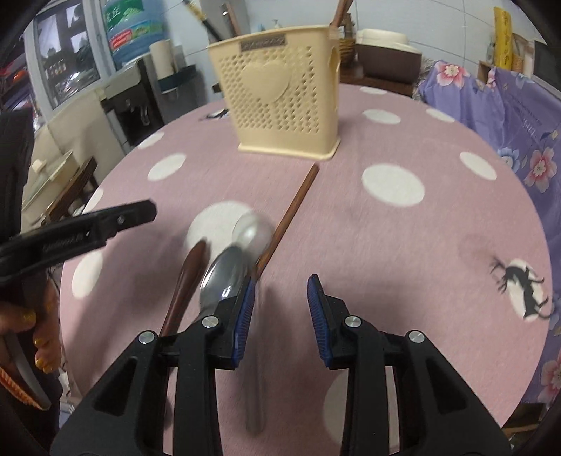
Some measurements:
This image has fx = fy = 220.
Along the camera's viewing axis, the spot at (420,283) is 13 cm out.
The depth of the spot at (427,121) is 31 cm.
Relative to the camera, the spot at (425,280) sits at a depth of 13 cm.
Taking the spot at (400,335) as the reference, the spot at (386,192) is farther away by 8 cm.
Out of the spot at (259,200) and the spot at (128,205), the one further from the camera is the spot at (259,200).
Straight-line distance, the spot at (128,205) to the spot at (425,280): 23 cm.
The segment joining the spot at (420,283) and the spot at (386,192) has a length of 10 cm.
The real-world distance between the spot at (400,335) and the spot at (259,200) is approximately 17 cm.
